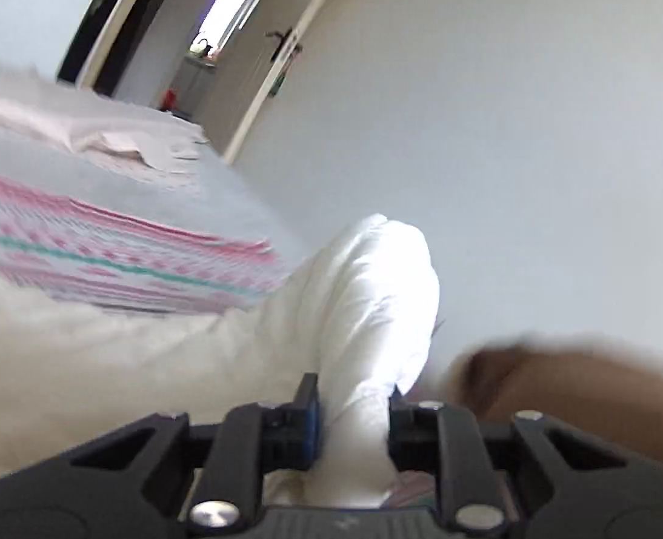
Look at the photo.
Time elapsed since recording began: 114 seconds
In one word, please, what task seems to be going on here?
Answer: Bedmaking
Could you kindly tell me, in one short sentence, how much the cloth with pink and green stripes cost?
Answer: I can't tell its price from a photo.
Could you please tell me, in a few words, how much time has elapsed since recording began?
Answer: 114 seconds
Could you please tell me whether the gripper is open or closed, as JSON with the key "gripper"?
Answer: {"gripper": "closed"}
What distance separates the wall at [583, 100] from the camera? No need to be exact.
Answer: 98 centimetres.
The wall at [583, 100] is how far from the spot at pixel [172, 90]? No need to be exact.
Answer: 353 centimetres.
